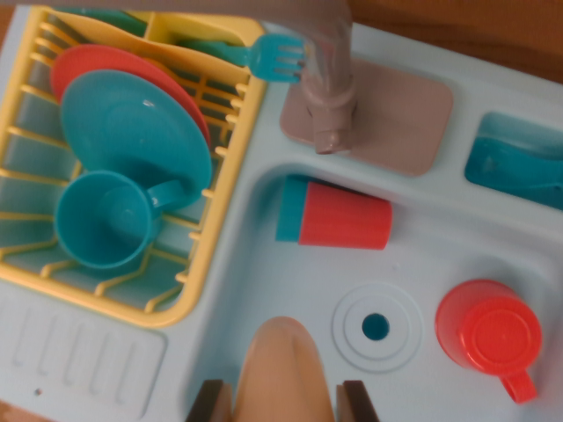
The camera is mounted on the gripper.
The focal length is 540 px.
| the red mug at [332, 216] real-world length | 54 millimetres |
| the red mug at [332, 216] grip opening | 34 millimetres |
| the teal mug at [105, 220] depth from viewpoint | 362 millimetres |
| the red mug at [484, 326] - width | 62 millimetres |
